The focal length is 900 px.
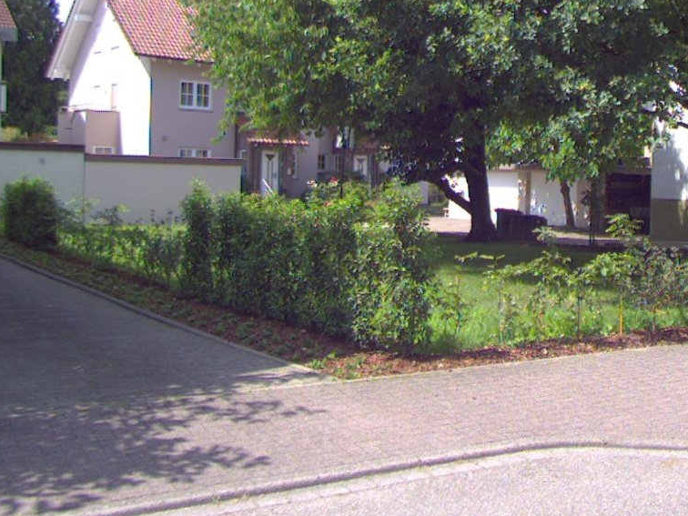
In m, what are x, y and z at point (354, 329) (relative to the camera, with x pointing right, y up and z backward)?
(0.11, -0.59, -7.90)

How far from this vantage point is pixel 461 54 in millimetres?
14538

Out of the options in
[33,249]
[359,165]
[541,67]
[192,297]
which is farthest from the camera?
[359,165]

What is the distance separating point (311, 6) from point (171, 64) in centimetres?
2209

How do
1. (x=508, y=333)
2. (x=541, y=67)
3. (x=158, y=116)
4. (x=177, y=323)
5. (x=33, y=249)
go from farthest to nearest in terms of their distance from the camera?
(x=158, y=116) → (x=33, y=249) → (x=541, y=67) → (x=177, y=323) → (x=508, y=333)

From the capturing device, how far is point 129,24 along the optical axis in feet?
124

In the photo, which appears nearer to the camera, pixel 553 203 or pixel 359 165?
pixel 553 203

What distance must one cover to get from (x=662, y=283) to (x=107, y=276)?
25.7 feet

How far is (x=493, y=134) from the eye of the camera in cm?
3646

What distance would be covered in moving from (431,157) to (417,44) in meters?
9.56

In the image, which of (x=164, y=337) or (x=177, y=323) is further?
(x=177, y=323)

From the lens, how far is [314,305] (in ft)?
28.3

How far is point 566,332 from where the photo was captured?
332 inches

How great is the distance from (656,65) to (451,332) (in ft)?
16.7

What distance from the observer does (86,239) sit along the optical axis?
15.5 meters

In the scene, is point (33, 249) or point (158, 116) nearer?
point (33, 249)

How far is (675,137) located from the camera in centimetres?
2667

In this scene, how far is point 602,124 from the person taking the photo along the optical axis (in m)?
11.6

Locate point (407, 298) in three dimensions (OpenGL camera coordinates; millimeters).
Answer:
(538, -317, -7505)

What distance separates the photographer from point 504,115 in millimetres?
16200

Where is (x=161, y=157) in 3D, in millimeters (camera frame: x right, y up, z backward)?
(-6244, 3391, -31935)

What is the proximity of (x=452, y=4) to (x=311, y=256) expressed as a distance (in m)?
6.28

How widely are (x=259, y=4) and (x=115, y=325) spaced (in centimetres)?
844
